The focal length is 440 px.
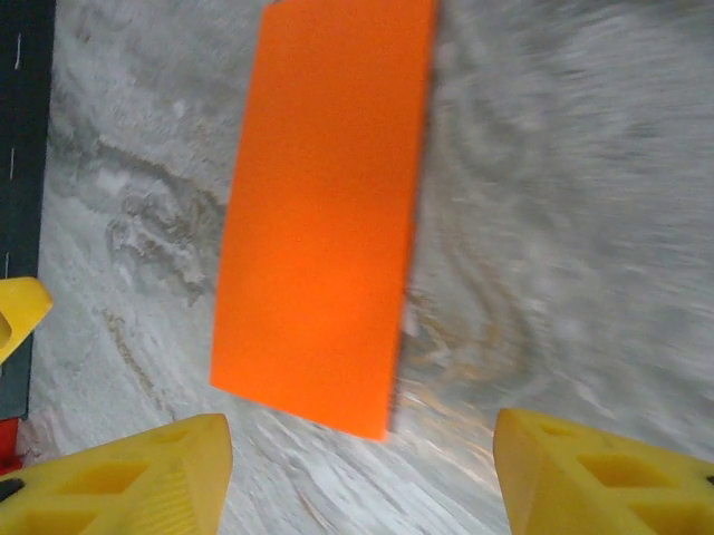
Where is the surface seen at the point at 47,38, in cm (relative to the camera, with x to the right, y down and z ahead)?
(-23.4, -17.3, 32.5)

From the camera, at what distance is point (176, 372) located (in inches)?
10.48

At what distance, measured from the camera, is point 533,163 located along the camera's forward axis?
0.156 m

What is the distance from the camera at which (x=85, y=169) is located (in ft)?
1.026

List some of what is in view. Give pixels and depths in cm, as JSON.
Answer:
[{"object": "paper", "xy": [325, 213], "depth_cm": 20.1}]

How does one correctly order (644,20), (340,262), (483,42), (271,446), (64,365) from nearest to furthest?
(644,20)
(483,42)
(340,262)
(271,446)
(64,365)

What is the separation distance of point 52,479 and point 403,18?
7.36 inches

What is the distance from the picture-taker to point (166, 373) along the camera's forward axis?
0.272 metres

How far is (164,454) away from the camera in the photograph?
7.2cm

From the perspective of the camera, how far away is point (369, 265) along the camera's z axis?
19.1 centimetres

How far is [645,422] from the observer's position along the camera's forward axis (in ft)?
0.463

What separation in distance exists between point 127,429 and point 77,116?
22.8 cm

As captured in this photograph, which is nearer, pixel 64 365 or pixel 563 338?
pixel 563 338

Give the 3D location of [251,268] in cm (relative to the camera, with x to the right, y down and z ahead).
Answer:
(-5.6, 0.0, 22.7)

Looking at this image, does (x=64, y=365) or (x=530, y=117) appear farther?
(x=64, y=365)

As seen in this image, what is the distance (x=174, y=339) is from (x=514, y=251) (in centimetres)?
20.6

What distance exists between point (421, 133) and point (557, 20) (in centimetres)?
6.0

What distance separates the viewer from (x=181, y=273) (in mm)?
260
